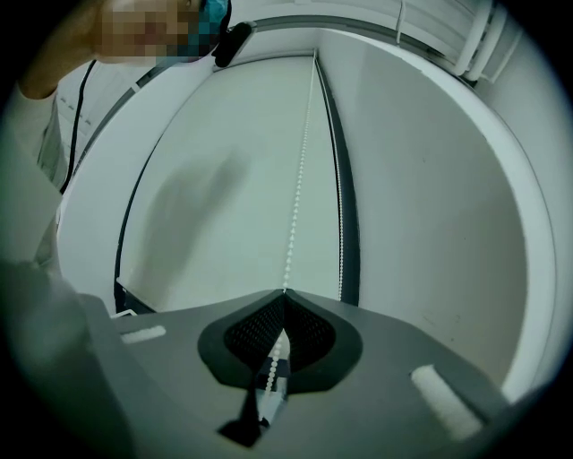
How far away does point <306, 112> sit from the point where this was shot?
32.9 cm
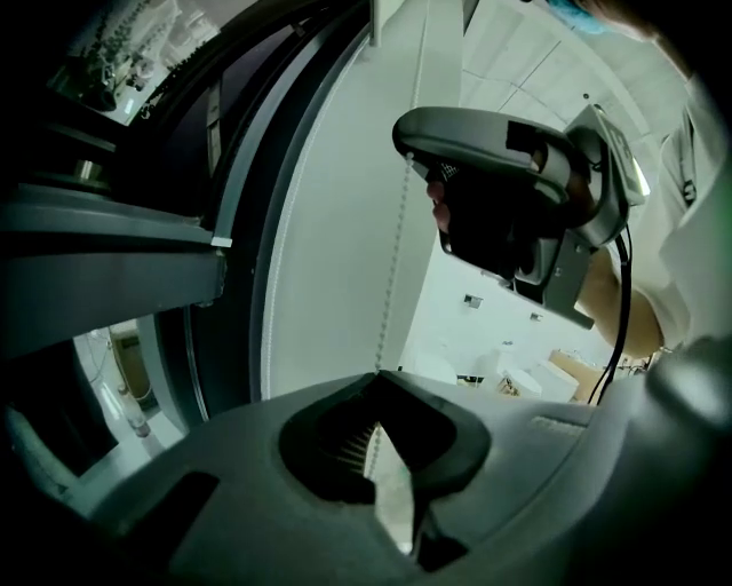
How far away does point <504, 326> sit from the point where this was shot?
175.9 cm
